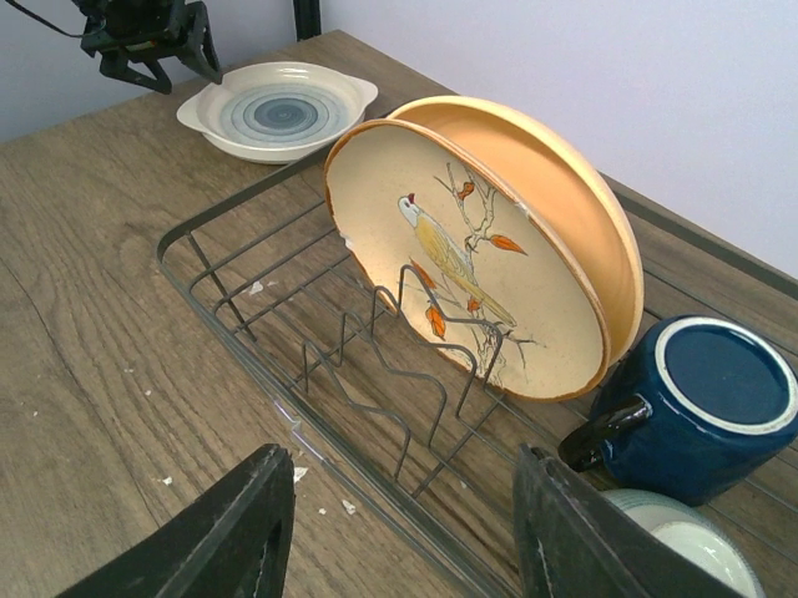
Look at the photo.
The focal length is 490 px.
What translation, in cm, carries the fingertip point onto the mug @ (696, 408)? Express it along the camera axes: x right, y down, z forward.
(14.8, 2.0, 14.6)
